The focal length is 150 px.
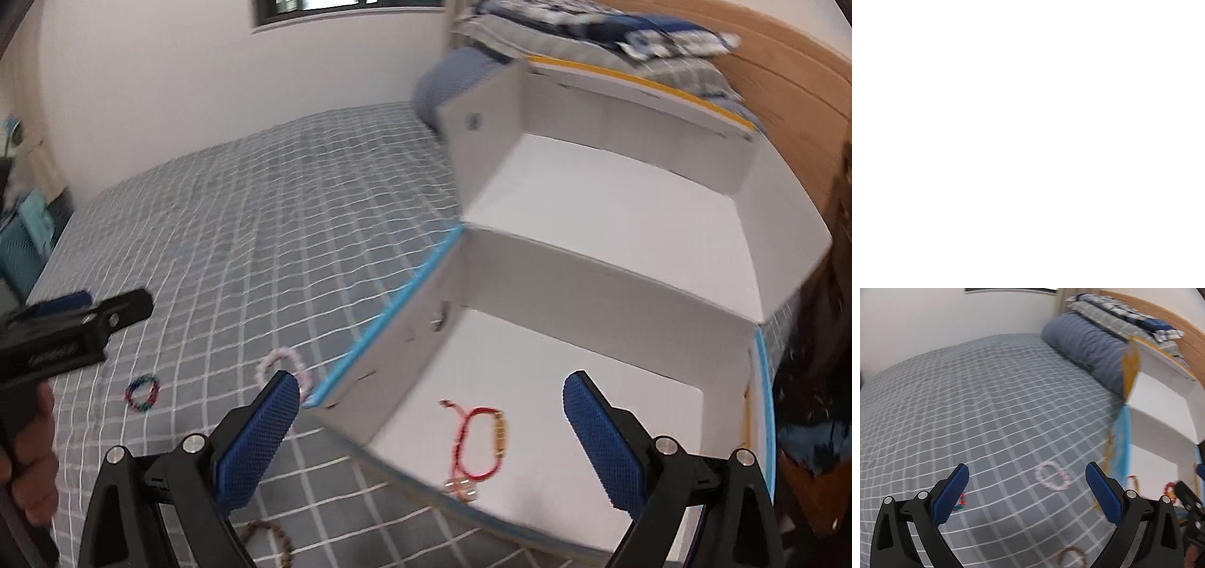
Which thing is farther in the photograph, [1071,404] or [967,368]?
[967,368]

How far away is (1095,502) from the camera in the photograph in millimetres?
267

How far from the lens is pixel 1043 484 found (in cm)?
28.5

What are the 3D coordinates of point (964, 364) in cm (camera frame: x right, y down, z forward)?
(-36.6, -34.1, 66.6)

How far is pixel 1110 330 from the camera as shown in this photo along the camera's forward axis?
20.52 inches

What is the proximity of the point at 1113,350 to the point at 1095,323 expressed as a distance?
0.244 meters

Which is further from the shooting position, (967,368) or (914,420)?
(967,368)

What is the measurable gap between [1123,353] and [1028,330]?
31.10 inches

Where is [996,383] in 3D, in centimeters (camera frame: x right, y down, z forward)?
(-14.7, -18.3, 56.5)

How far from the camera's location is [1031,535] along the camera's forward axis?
212 millimetres

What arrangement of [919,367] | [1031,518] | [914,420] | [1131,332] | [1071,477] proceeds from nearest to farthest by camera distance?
[1031,518] < [1071,477] < [914,420] < [1131,332] < [919,367]

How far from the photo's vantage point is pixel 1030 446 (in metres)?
0.355

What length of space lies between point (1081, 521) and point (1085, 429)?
25.7 cm

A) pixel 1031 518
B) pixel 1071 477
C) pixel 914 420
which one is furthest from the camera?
pixel 914 420

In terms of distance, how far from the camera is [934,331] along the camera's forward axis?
641mm

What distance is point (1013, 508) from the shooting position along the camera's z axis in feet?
0.808

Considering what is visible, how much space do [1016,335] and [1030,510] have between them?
3.520 feet

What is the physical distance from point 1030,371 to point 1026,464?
0.487m

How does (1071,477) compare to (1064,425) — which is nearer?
(1071,477)

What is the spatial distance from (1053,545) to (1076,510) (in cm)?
8.7

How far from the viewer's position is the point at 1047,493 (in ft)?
0.894

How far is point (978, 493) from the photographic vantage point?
25.9 centimetres

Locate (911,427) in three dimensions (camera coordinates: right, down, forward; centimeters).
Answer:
(-40.8, -0.1, 36.6)
